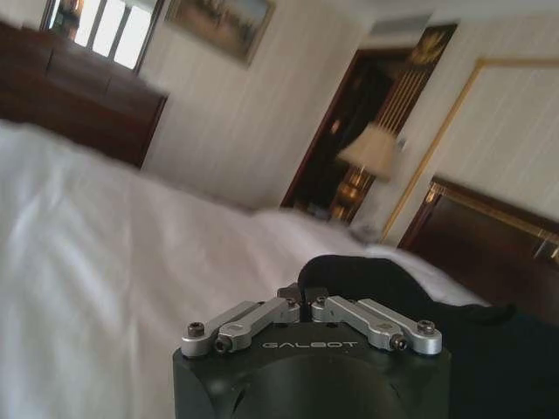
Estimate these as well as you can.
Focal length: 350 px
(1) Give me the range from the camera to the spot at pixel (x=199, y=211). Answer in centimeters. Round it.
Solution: Estimated at 121 cm.
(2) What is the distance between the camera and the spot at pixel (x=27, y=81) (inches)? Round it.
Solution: That's 87 in.
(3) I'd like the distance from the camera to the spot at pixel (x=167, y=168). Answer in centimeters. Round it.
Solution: I'd estimate 323 cm.
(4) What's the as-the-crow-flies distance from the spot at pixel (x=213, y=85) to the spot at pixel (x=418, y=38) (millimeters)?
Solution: The distance is about 1781 mm.
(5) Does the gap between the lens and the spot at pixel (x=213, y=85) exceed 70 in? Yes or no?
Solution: yes
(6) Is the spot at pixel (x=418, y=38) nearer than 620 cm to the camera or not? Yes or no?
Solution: yes
